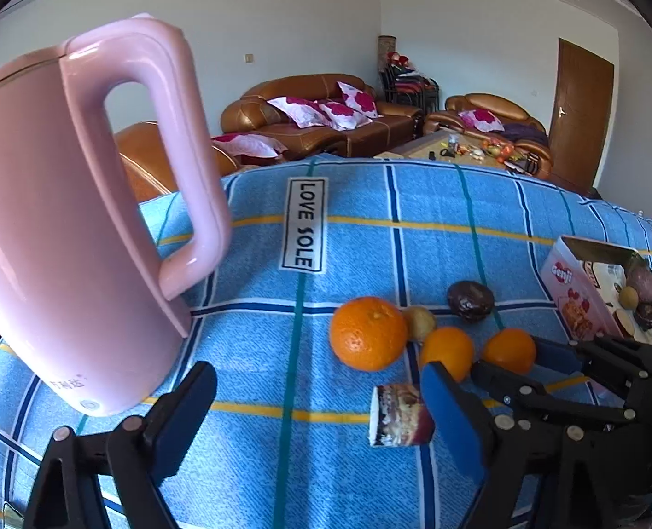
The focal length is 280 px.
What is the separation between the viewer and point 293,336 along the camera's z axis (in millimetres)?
180

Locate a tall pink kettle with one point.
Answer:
[64,231]

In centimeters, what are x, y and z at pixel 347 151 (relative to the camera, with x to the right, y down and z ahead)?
(16.3, -83.6, 195.3)

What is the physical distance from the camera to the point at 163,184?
0.703m

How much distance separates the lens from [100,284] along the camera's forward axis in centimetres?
11.1

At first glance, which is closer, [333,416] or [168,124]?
[168,124]

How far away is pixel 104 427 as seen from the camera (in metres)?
0.121

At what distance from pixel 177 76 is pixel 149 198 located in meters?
0.827

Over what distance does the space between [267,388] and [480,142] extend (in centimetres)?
216.3

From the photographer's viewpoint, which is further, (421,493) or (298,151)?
(298,151)

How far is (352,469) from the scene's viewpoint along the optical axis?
116mm

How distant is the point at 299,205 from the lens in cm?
24.1

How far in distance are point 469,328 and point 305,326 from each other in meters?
0.120

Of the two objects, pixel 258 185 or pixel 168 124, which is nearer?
pixel 168 124

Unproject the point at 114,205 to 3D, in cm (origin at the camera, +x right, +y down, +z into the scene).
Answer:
(-10.8, -3.3, 11.3)

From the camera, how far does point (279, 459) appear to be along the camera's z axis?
0.387 ft

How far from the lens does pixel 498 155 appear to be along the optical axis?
60.03 inches

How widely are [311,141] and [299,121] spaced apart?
327mm
